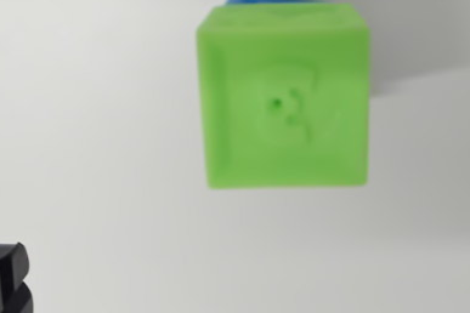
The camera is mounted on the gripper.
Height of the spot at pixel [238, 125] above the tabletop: 10 cm
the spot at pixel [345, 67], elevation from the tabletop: 10 cm
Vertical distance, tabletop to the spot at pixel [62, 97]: 0 cm
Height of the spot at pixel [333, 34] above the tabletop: 10 cm
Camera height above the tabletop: 30 cm
